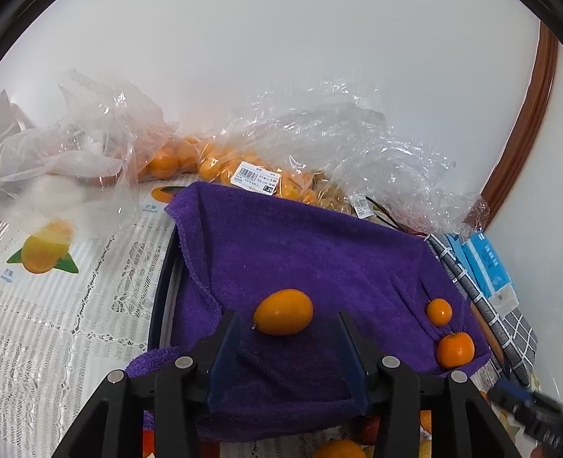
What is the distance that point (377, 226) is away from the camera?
0.967 ft

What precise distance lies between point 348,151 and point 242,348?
33.4 centimetres

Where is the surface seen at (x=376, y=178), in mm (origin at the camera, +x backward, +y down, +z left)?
(-384, -89, -161)

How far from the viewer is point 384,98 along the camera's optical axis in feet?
1.190

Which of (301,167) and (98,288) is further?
(301,167)

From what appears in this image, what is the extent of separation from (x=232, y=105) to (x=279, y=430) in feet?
1.280

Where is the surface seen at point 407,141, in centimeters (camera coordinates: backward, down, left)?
(-41.6, -18.3, -25.0)

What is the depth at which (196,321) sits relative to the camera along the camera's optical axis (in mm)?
141

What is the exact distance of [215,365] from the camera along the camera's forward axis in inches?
2.81

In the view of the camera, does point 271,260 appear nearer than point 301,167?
Yes

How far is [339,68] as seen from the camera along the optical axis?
326mm

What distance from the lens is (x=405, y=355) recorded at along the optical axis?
0.178m

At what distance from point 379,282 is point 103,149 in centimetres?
29.8

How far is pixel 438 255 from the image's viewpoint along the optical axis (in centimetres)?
30.0

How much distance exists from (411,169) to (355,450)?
0.449 meters

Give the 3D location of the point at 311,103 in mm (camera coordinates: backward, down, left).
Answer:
(-348, -202, -46)

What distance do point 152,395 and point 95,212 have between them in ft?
0.688

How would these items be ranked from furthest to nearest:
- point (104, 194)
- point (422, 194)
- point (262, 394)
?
point (422, 194) > point (104, 194) > point (262, 394)

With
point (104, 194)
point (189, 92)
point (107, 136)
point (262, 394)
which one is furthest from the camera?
point (189, 92)

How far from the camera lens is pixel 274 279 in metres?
0.205

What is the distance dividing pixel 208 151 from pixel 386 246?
27.3 cm

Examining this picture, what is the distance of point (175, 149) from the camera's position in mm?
290

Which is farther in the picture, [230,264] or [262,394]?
[230,264]
